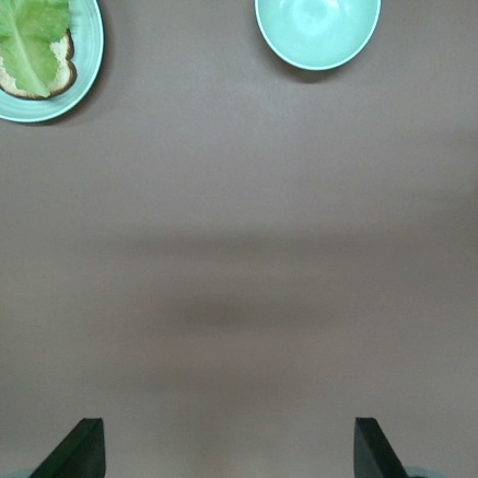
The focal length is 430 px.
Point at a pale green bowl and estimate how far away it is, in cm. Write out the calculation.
Location: (317, 32)
Opposite edges: (263, 35), (371, 35)
Size in pixels = 371 - 263 = 108 px
Real size ≈ 12.2 cm
Depth = focal length · real size / size in pixels = 430 · 12.2 / 108 = 48.6 cm
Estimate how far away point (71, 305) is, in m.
0.59
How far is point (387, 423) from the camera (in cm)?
64.6
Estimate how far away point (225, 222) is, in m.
0.56
